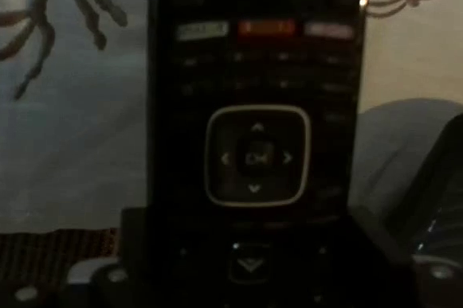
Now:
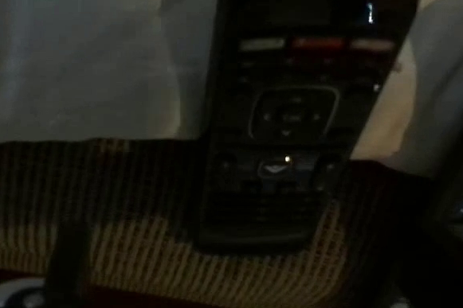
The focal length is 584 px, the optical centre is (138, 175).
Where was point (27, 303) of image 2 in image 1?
on the gripper
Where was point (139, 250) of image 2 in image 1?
out of view
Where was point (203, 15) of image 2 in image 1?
hidden
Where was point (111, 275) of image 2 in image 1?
out of view
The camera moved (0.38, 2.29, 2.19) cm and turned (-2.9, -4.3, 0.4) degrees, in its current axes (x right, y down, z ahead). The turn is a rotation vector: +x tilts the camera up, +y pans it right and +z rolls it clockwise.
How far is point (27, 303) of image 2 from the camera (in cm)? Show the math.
Match in image 1: it moves with the camera, so can't triangulate
Depth by eye ≈ 11.3 cm
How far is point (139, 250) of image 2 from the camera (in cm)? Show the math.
Match in image 1: out of view, so can't triangulate
Depth by eye ≈ 28.3 cm
